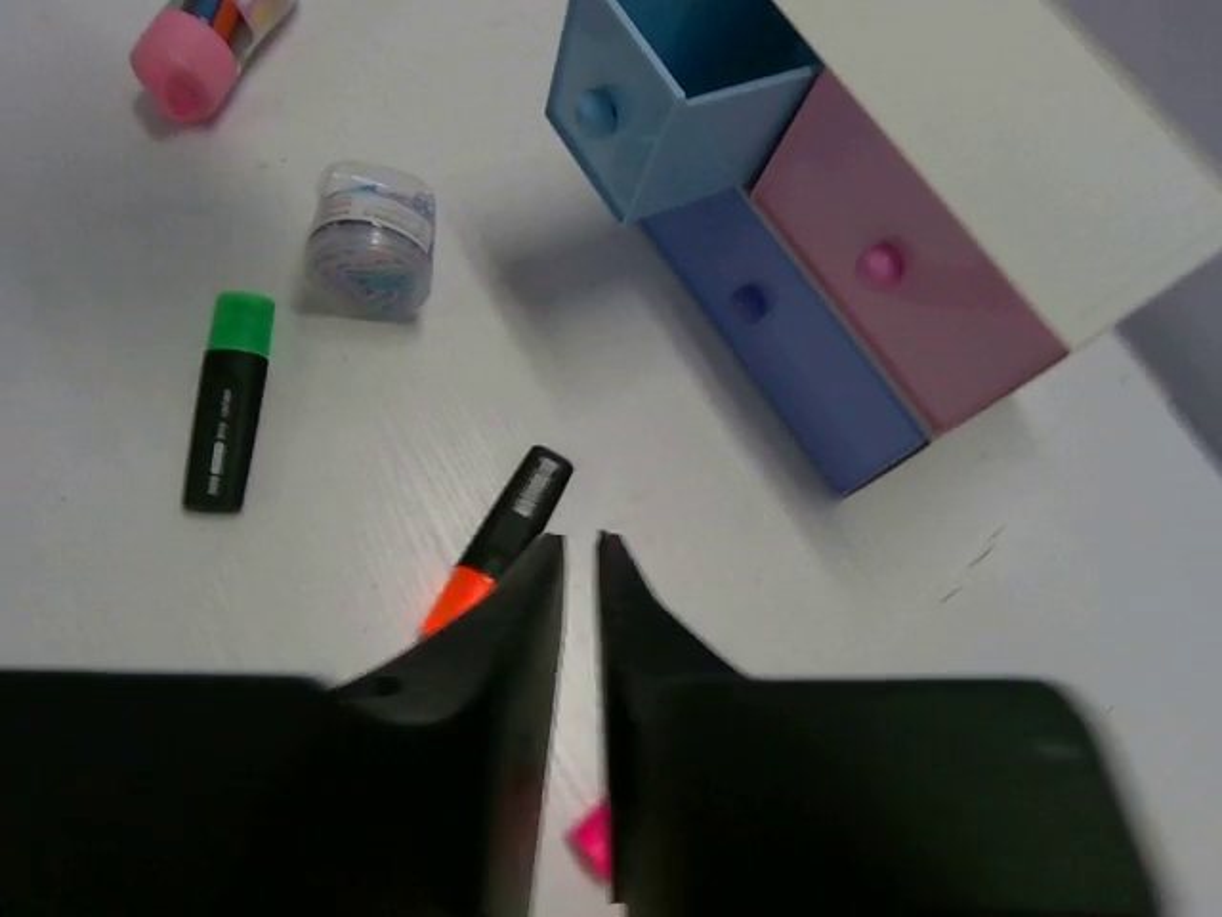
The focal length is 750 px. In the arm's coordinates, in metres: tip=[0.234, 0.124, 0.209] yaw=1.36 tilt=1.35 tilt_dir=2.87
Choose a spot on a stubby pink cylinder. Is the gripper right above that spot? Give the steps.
Stubby pink cylinder: at (201, 48)
Spot straight below the gripper: (468, 702)
Error right in the picture ≈ -0.169 m
Error up in the picture ≈ 0.302 m
Picture right, in the arm's axes = (cos(yaw), sin(yaw)) = (cos(1.36), sin(1.36)) = (0.209, 0.978)
Picture up, in the arm's axes = (-sin(yaw), cos(yaw)) = (-0.978, 0.209)
Move = error right × picture right + error up × picture up = -0.169 × (0.209, 0.978) + 0.302 × (-0.978, 0.209) = (-0.331, -0.102) m
Target = tip + move = (0.234, 0.124) + (-0.331, -0.102) = (-0.097, 0.022) m
Distance to move = √((-0.331)² + (-0.102)²) = 0.346 m
Lined up (within 0.02 m)? 0.346 ≥ 0.02, so no
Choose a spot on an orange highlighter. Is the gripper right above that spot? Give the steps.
Orange highlighter: at (501, 535)
Spot straight below the gripper: (468, 702)
Error right in the picture ≈ 0.005 m
Error up in the picture ≈ 0.072 m
Picture right, in the arm's axes = (cos(yaw), sin(yaw)) = (cos(1.36), sin(1.36)) = (0.209, 0.978)
Picture up, in the arm's axes = (-sin(yaw), cos(yaw)) = (-0.978, 0.209)
Move = error right × picture right + error up × picture up = 0.005 × (0.209, 0.978) + 0.072 × (-0.978, 0.209) = (-0.069, 0.020) m
Target = tip + move = (0.234, 0.124) + (-0.069, 0.020) = (0.165, 0.144) m
Distance to move = √((-0.069)² + 0.020²) = 0.072 m
Lined up (within 0.02 m)? 0.072 ≥ 0.02, so no
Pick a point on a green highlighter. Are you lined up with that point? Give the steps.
Green highlighter: at (231, 398)
Spot straight below the gripper: (468, 702)
Error right in the picture ≈ -0.119 m
Error up in the picture ≈ 0.121 m
Picture right, in the arm's axes = (cos(yaw), sin(yaw)) = (cos(1.36), sin(1.36)) = (0.209, 0.978)
Picture up, in the arm's axes = (-sin(yaw), cos(yaw)) = (-0.978, 0.209)
Move = error right × picture right + error up × picture up = -0.119 × (0.209, 0.978) + 0.121 × (-0.978, 0.209) = (-0.143, -0.091) m
Target = tip + move = (0.234, 0.124) + (-0.143, -0.091) = (0.091, 0.033) m
Distance to move = √((-0.143)² + (-0.091)²) = 0.169 m
Lined up (within 0.02 m)? 0.169 ≥ 0.02, so no
